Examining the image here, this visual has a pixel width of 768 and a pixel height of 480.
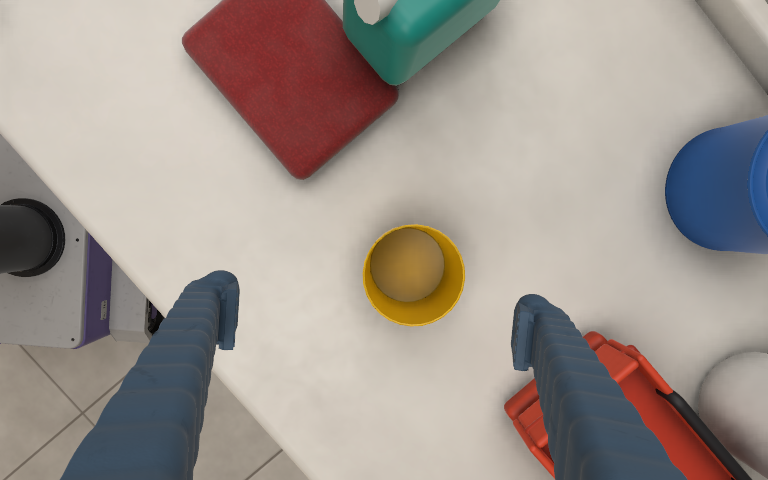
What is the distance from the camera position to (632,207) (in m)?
0.478

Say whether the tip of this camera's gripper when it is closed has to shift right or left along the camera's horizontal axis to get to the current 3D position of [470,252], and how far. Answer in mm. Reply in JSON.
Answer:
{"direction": "right", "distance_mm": 104}

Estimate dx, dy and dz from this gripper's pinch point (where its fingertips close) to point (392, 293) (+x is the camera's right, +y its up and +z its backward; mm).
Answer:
(15, -8, -177)

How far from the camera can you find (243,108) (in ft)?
1.442

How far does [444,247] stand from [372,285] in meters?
0.087

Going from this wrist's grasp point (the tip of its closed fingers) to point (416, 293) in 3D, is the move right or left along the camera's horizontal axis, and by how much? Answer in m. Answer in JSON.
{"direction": "right", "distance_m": 0.042}

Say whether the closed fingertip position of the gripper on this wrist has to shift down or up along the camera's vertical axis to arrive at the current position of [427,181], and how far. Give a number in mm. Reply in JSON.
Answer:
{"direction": "up", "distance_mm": 120}

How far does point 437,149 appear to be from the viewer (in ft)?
1.545

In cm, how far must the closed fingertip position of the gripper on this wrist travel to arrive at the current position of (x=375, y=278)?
17.6

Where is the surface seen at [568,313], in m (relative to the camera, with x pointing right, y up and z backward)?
(0.214, -0.085, -0.483)

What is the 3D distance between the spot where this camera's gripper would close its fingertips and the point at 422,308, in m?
0.150

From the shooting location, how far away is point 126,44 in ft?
1.509

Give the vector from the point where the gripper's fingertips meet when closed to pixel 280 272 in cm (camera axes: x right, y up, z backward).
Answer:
(-11.3, 1.6, -17.8)

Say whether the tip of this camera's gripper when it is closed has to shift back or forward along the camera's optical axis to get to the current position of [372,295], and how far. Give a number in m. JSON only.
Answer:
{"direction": "forward", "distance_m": 0.111}

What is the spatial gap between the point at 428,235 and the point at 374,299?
0.108m

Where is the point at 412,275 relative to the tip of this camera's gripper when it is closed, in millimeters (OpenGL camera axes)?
(38, 13, -176)

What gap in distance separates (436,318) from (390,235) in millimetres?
120

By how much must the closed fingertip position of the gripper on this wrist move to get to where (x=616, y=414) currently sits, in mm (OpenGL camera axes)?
(76, 0, 171)

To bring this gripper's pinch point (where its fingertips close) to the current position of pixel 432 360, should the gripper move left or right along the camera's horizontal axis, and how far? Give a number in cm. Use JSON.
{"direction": "right", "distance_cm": 6.1}

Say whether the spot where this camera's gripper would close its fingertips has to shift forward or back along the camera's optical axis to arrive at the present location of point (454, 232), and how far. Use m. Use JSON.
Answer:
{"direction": "forward", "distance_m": 0.178}
